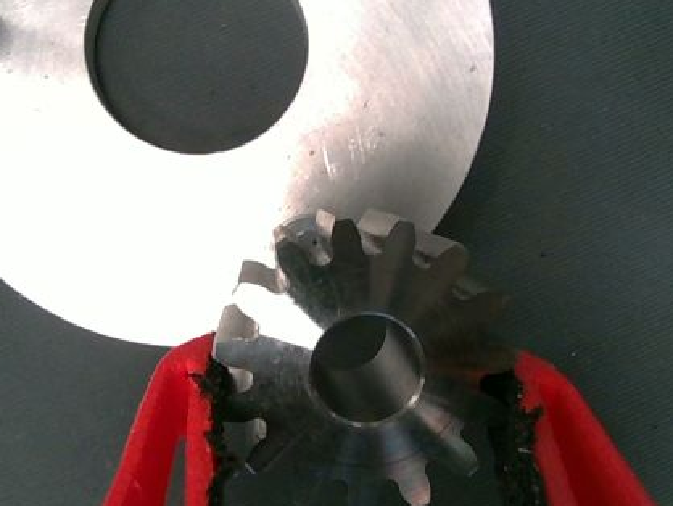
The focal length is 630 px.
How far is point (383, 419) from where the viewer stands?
85 mm

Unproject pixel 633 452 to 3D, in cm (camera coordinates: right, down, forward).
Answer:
(7.1, 4.7, 15.7)

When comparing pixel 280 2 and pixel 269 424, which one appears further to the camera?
pixel 280 2

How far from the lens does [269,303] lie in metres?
0.084

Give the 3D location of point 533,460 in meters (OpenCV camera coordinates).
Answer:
(0.024, 0.025, 0.079)

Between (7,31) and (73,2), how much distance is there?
1.6cm

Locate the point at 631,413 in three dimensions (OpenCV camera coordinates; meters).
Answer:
(0.070, 0.038, 0.157)

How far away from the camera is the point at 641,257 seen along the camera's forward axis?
15.5 cm

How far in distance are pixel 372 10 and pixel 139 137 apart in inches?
2.36

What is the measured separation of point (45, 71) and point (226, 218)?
51mm

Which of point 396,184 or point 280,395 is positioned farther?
point 396,184

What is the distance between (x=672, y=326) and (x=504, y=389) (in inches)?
3.55

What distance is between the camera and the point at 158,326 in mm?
136

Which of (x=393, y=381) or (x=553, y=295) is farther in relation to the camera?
(x=553, y=295)

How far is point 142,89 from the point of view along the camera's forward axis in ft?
0.459

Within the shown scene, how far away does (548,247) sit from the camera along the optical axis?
0.152 meters

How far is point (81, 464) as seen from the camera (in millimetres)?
142

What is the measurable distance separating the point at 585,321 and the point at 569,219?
0.024 m

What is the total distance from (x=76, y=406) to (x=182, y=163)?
0.199 feet

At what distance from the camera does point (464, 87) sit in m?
0.140

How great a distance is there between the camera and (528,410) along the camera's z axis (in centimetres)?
8.3
